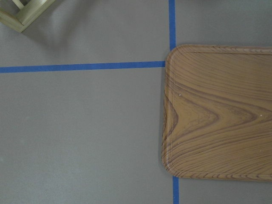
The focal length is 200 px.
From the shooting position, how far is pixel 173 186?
1.086 ft

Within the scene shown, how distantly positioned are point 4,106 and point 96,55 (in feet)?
0.60

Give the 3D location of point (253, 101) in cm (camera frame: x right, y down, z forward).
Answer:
(18.3, -0.2, 30.7)

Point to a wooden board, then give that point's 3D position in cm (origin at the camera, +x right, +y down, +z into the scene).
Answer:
(217, 110), at (12.8, 1.2, 31.1)

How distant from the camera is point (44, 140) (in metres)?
0.34

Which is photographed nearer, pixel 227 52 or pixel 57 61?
pixel 227 52

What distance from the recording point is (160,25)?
0.32 meters

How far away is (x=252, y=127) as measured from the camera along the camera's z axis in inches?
12.13

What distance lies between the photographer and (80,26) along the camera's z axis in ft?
1.08

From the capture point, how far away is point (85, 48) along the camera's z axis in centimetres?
32.9

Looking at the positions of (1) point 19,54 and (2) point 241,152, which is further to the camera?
(1) point 19,54

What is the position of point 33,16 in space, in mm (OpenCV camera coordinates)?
(-169, -143, 322)

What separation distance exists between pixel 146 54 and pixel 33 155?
258mm

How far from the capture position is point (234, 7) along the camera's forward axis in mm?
317

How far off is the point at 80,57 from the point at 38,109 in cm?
11.5

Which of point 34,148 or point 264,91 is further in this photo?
point 34,148

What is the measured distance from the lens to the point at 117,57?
0.33 m

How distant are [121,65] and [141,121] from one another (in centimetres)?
9.9
